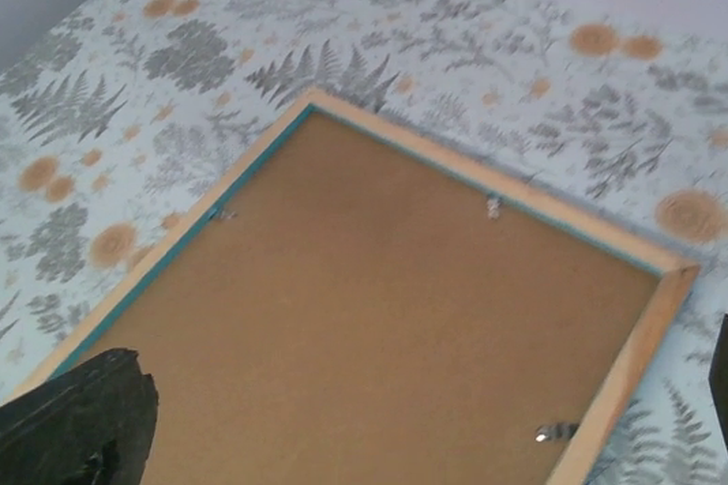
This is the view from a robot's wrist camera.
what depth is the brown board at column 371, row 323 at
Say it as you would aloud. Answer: thirty-eight centimetres
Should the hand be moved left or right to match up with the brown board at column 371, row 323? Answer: left
